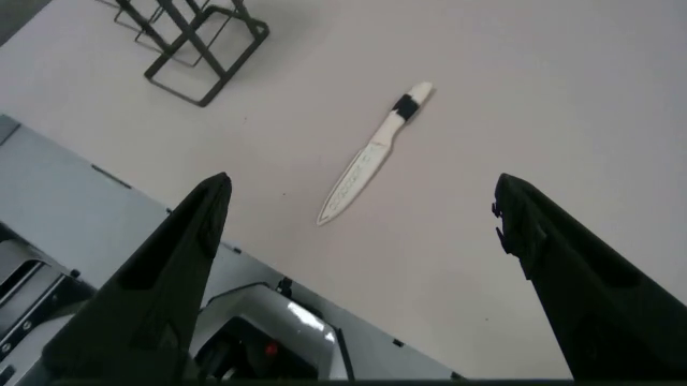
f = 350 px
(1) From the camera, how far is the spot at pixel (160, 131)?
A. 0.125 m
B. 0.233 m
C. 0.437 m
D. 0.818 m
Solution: C
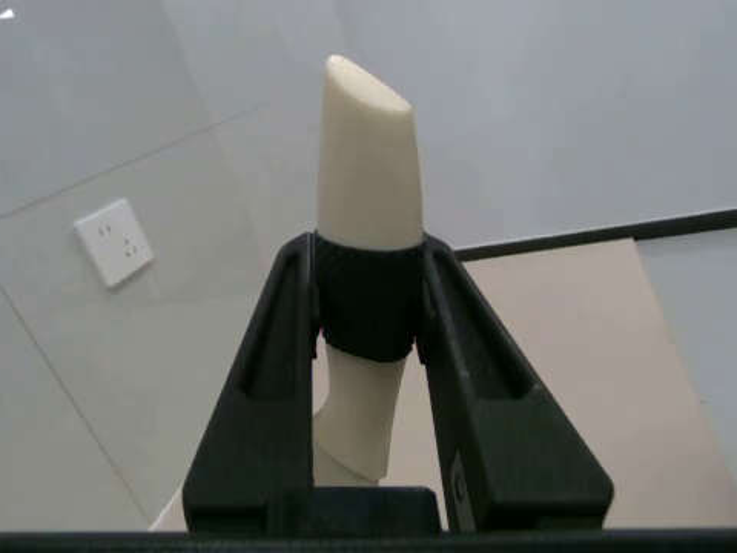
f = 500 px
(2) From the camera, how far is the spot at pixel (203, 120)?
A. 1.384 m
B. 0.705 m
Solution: B
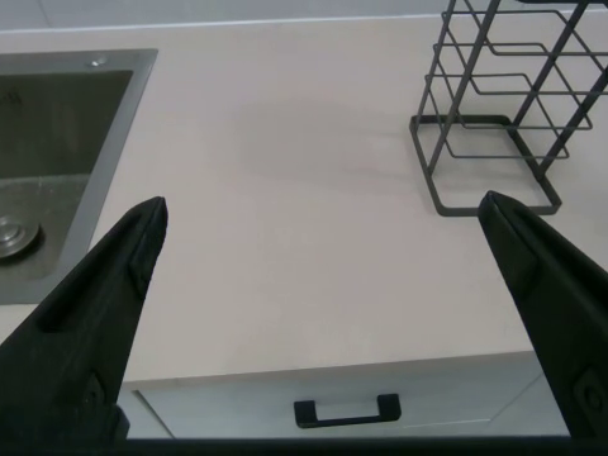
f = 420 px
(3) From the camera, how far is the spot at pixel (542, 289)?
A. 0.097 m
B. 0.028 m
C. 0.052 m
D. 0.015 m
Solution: A
